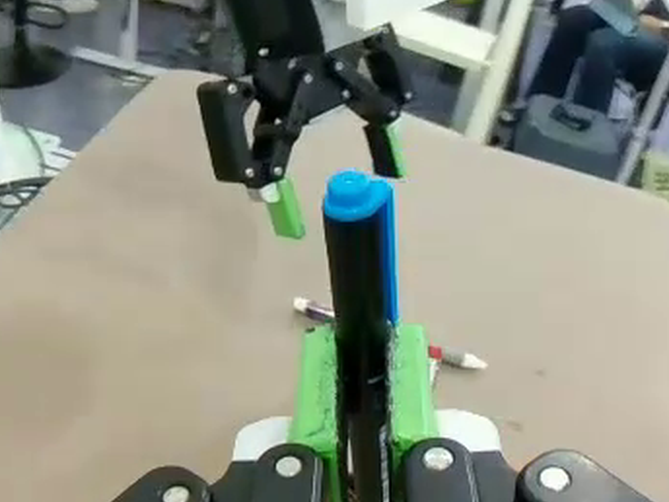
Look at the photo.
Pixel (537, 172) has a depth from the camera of 0.711 m.
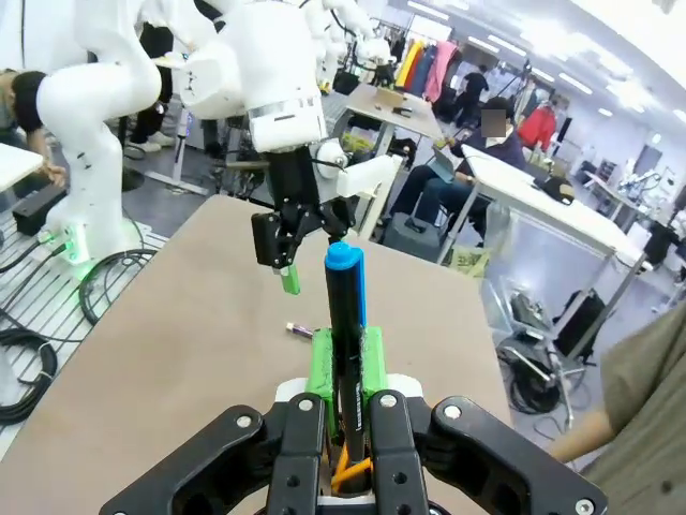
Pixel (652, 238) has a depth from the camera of 3.528 m.
